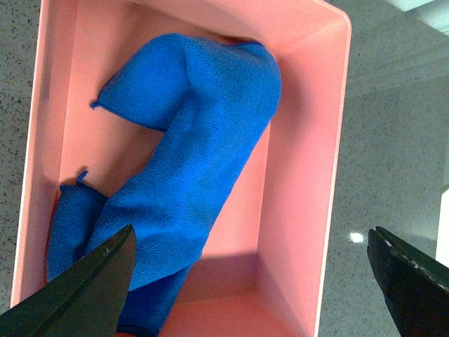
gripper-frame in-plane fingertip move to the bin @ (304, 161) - 7.7 centimeters right and 7.1 centimeters down
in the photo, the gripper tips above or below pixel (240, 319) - above
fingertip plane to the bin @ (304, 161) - 18.9 centimeters
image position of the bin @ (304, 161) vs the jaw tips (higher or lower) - higher
